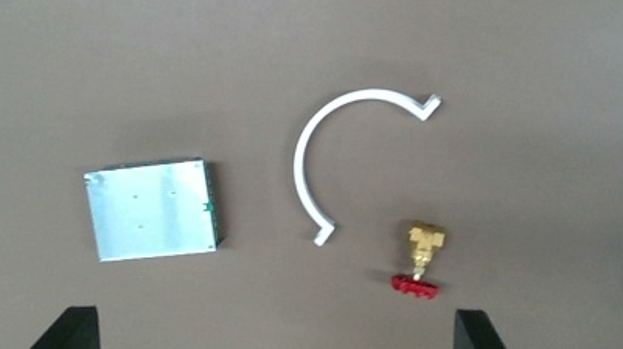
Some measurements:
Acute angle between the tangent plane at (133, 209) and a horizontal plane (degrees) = 0
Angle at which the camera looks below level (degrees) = 77
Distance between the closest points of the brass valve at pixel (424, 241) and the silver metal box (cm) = 18.7
